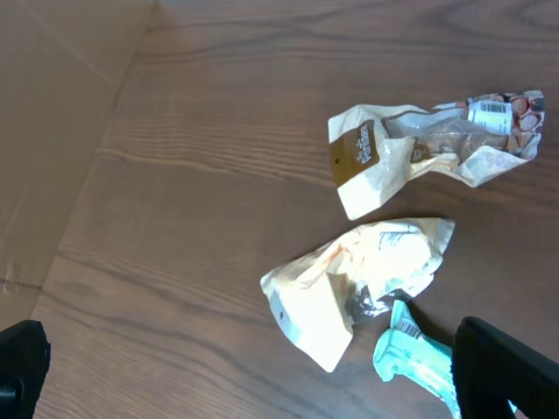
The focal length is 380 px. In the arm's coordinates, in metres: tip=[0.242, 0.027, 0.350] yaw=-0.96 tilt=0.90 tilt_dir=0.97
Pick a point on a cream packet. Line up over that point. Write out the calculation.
Cream packet: pixel (468, 140)
Where the gripper would land: (361, 353)
Error right in the picture ~ 0.132 m
Error up in the picture ~ 0.201 m
Picture right, in the arm's axes = (cos(yaw), sin(yaw)) = (cos(-0.96), sin(-0.96)) = (0.574, -0.819)
Picture up, in the arm's axes = (-sin(yaw), cos(yaw)) = (0.819, 0.574)
Move = error right * picture right + error up * picture up = 0.132 * (0.574, -0.819) + 0.201 * (0.819, 0.574) = (0.240, 0.007) m
New position = tip + move = (0.242, 0.027) + (0.240, 0.007) = (0.482, 0.034) m
Distance to move = sqrt(0.240**2 + 0.007**2) = 0.240 m
Already lined up (within 0.02 m)? 0.240 >= 0.02, so no
